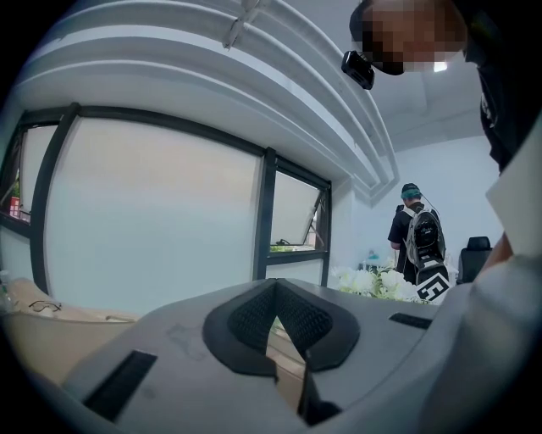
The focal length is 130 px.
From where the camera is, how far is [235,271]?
33.77 inches

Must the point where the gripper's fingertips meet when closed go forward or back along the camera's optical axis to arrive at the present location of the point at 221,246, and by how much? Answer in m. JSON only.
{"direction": "forward", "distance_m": 0.705}

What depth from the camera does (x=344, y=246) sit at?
4.135 feet

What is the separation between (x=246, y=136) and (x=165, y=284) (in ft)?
3.668

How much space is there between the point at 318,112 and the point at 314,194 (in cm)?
96.6

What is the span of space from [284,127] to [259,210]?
60.4 centimetres

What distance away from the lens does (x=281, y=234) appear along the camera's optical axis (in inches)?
52.25

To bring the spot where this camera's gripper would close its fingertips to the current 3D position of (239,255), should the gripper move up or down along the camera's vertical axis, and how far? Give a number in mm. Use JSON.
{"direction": "down", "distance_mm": 226}

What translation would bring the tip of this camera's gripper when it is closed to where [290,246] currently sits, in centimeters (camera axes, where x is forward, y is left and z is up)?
(131.3, -20.9, -28.2)

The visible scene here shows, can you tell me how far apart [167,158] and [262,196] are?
0.692m

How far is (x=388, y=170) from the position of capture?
166.1 cm

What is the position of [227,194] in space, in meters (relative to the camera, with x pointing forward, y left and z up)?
(0.855, 0.308, 0.154)

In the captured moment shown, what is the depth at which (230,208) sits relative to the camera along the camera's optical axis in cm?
86.6

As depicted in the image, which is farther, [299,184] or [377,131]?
[299,184]

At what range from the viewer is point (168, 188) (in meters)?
0.635

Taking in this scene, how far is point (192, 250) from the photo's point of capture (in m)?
0.707

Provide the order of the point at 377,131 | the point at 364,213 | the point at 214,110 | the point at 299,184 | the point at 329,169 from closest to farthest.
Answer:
the point at 214,110 < the point at 377,131 < the point at 329,169 < the point at 299,184 < the point at 364,213

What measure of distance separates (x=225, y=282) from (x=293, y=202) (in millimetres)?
1010

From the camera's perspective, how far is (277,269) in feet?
3.375

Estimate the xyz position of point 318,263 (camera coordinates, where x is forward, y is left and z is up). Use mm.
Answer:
(1373, -539, -534)

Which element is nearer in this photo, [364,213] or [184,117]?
[184,117]

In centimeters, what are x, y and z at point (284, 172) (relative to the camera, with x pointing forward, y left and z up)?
(114.2, -11.4, 40.8)

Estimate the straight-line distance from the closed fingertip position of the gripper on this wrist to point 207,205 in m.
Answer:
0.797

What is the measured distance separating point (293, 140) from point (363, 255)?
1.707m

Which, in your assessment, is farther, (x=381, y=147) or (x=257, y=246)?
(x=381, y=147)

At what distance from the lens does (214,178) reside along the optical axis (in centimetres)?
80.4

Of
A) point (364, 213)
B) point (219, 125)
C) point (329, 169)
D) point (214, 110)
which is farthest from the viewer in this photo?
point (364, 213)
